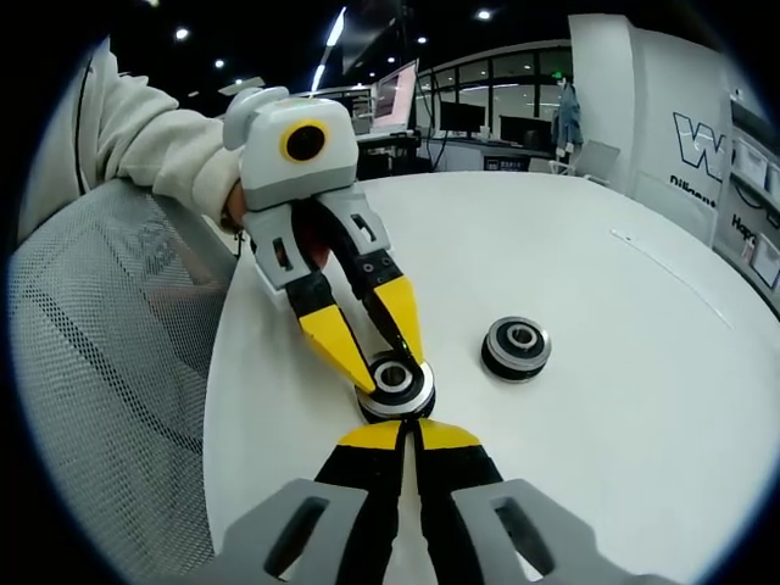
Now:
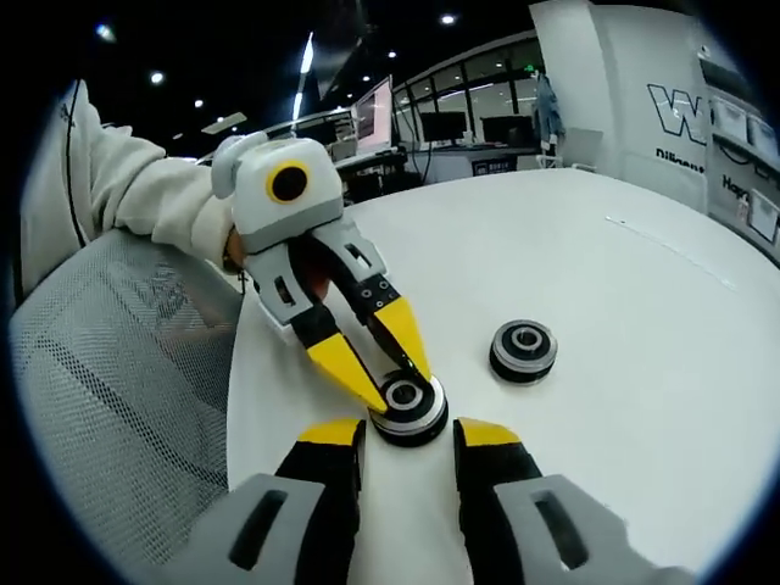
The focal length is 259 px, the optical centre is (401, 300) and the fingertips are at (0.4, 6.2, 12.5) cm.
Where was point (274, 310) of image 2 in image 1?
[269, 272]
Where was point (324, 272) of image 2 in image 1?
[326, 240]
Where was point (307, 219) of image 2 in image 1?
[317, 183]
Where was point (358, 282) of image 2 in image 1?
[361, 254]
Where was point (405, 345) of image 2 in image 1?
[401, 326]
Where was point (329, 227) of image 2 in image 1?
[338, 194]
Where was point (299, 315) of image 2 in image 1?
[295, 280]
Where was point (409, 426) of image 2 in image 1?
[394, 409]
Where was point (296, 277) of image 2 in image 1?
[297, 241]
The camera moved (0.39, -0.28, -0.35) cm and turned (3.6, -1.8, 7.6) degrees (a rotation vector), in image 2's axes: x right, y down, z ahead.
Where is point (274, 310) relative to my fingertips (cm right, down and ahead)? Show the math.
In image 1: (269, 272)
Lens distortion: small
Corrected for the turn = (269, 272) rotated by (-3.6, 1.8, -7.6) degrees = (278, 305)
Disparity in y = 305 - 310 = -5 px, too small to triangulate
Depth: about 13.1 cm
Right of the camera: about -7.0 cm
Down from the camera: about 0.5 cm
From the fingertips = (right, down, depth) - fingertips = (-7.0, 0.5, 13.1) - (0.4, 6.2, 12.5) = (-7.4, -5.7, 0.6) cm
Between the fingers? no
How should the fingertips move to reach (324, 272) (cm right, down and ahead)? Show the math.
In image 1: (326, 240)
Lens distortion: small
Corrected for the turn = (326, 240) rotated by (-3.6, 1.8, -7.6) degrees = (329, 267)
Disparity in x = 329 - 324 = 5 px, too small to triangulate
Depth: about 16.9 cm
Right of the camera: about -5.2 cm
Down from the camera: about -1.9 cm
From the fingertips = (right, down, depth) - fingertips = (-5.2, -1.9, 16.9) - (0.4, 6.2, 12.5) = (-5.6, -8.1, 4.4) cm
Between the fingers? no
